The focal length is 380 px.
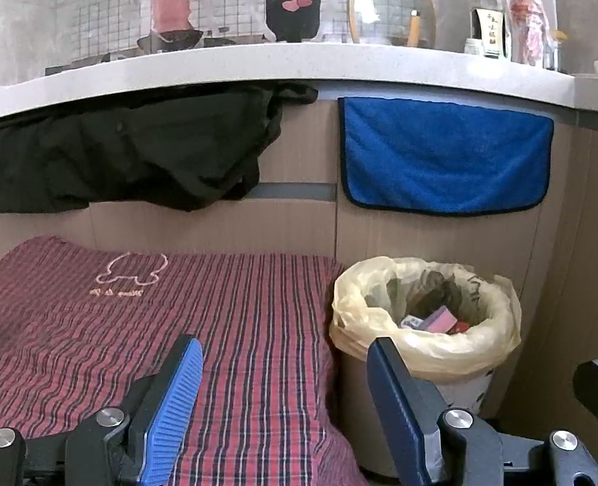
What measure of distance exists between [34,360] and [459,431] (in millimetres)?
443

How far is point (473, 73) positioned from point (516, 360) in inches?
22.72

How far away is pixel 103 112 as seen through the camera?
0.540 meters

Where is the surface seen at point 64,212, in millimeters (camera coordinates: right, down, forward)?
(-441, -58, 620)

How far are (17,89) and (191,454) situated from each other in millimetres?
665

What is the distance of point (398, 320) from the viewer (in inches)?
23.46

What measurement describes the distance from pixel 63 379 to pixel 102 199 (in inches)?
14.67

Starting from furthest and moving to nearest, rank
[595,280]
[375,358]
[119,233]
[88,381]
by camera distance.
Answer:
[119,233] > [595,280] > [88,381] > [375,358]

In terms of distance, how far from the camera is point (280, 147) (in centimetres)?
56.1

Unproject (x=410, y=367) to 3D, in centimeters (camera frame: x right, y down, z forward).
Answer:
(12.7, 14.0, 40.1)

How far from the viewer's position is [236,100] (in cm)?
51.7

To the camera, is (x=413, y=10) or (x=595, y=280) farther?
(x=413, y=10)

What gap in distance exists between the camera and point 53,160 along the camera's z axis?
56.3 centimetres

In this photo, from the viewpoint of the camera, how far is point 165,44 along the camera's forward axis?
39.94 inches

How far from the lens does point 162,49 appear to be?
102.1cm

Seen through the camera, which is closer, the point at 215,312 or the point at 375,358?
the point at 375,358

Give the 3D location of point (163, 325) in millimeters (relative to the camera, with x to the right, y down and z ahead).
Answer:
(-164, 100, 434)

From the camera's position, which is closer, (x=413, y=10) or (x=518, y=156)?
(x=518, y=156)

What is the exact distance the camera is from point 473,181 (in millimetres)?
546

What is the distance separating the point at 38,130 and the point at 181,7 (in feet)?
2.230

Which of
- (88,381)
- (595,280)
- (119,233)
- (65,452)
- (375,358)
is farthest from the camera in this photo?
(119,233)

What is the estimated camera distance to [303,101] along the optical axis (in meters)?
0.518

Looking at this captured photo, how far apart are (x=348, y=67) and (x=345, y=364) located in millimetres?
408
